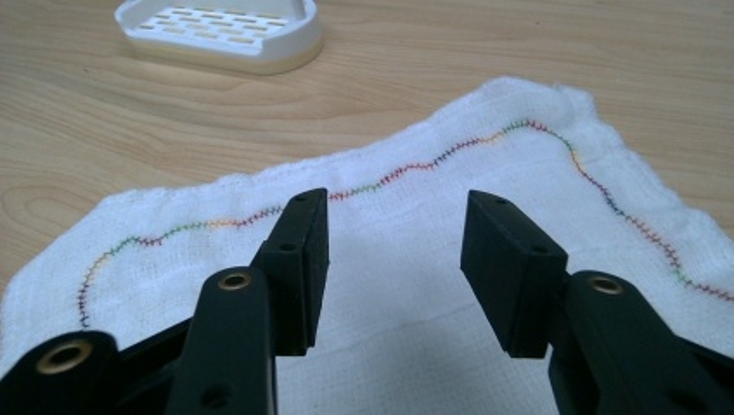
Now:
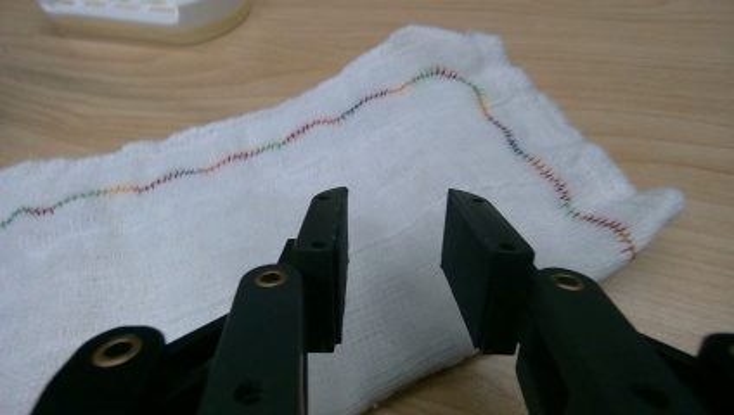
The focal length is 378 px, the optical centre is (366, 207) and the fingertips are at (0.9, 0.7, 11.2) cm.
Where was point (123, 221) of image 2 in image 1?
[226, 256]
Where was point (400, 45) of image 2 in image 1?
[492, 95]
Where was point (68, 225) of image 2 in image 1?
[177, 258]
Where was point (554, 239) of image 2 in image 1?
[672, 308]
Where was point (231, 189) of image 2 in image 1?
[332, 230]
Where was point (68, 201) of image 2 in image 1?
[173, 232]
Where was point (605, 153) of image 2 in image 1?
[713, 220]
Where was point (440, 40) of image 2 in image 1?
[532, 93]
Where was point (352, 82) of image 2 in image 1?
[442, 127]
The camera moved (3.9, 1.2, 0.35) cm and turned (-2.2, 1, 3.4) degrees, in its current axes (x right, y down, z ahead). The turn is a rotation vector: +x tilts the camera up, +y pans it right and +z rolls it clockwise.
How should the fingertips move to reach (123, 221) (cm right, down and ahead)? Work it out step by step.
In image 1: (226, 256)
Lens distortion: small
Corrected for the turn = (226, 256) rotated by (2.2, -1, -3.4) degrees = (222, 250)
Parallax in x = 222 - 123 = 99 px
Pixels from centre = 222 - 366 = -144 px
Depth = (focal length * move right - pixels from centre * move ahead) / parallax = (378 * 3.9 - (-144) * 0.35) / 99 = (1474.2 - (-50.4)) / 99 = 1524.6 / 99 = 15.4 cm
Right of the camera = (x - centre x) * depth / focal length = (123 - 366) * 15.4 / 378 = -9.9 cm
Down from the camera = (y - centre y) * depth / focal length = (221 - 207) * 15.4 / 378 = 0.6 cm
From the fingertips = (right, down, depth) - fingertips = (-9.9, 0.6, 15.4) - (0.9, 0.7, 11.2) = (-10.8, -0.1, 4.2) cm
If I closed now, would that point be between the fingertips? no
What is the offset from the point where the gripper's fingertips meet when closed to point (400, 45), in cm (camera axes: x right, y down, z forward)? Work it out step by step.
In image 1: (492, 95)
Lens distortion: small
Corrected for the turn = (492, 95) rotated by (2.2, -1, -3.4) degrees = (479, 73)
Parallax in x = 479 - 400 = 79 px
Pixels from centre = 479 - 366 = 113 px
Depth = (focal length * move right - pixels from centre * move ahead) / parallax = (378 * 3.9 - 113 * 0.35) / 79 = (1474.2 - 39.55) / 79 = 1434.65 / 79 = 18.2 cm
Right of the camera = (x - centre x) * depth / focal length = (400 - 366) * 18.2 / 378 = 1.6 cm
Down from the camera = (y - centre y) * depth / focal length = (45 - 207) * 18.2 / 378 = -7.8 cm
From the fingertips = (right, down, depth) - fingertips = (1.6, -7.8, 18.2) - (0.9, 0.7, 11.2) = (0.7, -8.5, 7.0) cm
If I closed now, would that point be between the fingertips? no
